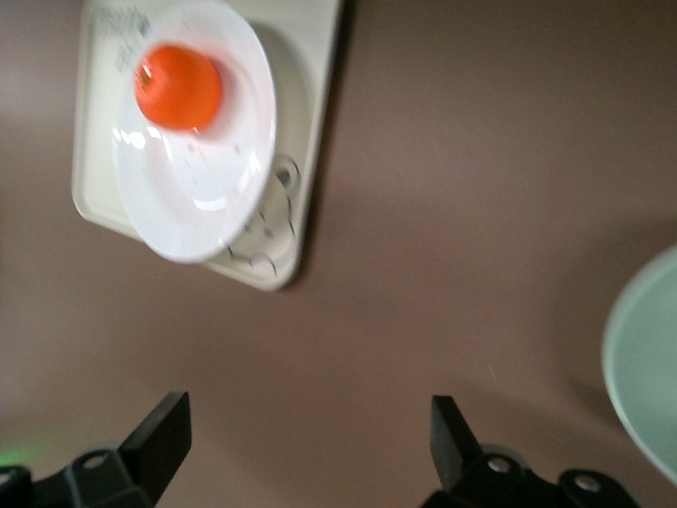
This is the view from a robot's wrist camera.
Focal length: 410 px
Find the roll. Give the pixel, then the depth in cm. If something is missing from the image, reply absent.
absent

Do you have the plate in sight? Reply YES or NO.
YES

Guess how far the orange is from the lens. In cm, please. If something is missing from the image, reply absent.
33.8 centimeters

